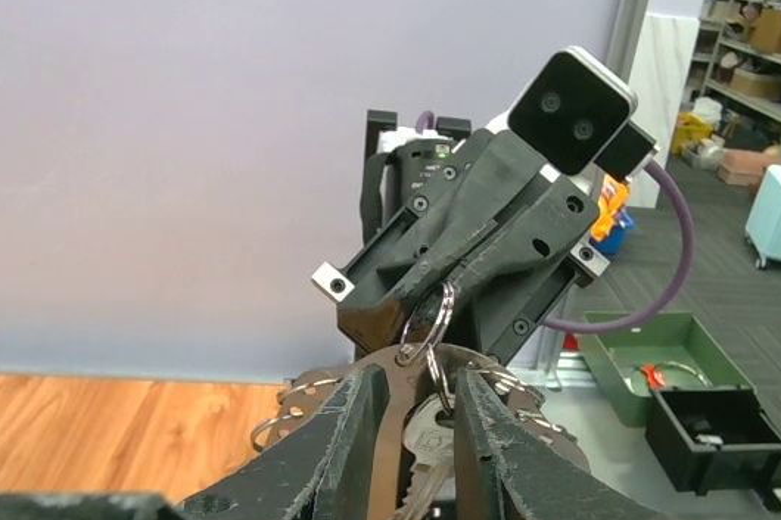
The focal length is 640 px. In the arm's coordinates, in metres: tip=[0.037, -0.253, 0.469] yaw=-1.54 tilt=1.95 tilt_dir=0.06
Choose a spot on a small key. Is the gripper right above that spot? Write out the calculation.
Small key: at (426, 436)
Spot straight below the gripper: below the picture
Error right in the picture ~ 0.006 m
Error up in the picture ~ 0.012 m
Picture right, in the arm's axes = (cos(yaw), sin(yaw)) = (cos(-1.54), sin(-1.54)) = (0.031, -1.000)
Picture up, in the arm's axes = (-sin(yaw), cos(yaw)) = (1.000, 0.031)
Move = error right * picture right + error up * picture up = 0.006 * (0.031, -1.000) + 0.012 * (1.000, 0.031) = (0.012, -0.006) m
Target = tip + move = (0.037, -0.253) + (0.012, -0.006) = (0.049, -0.259) m
Distance to move = sqrt(0.012**2 + (-0.006)**2) = 0.013 m
Lined up (within 0.02 m)? 0.013 < 0.02, so yes
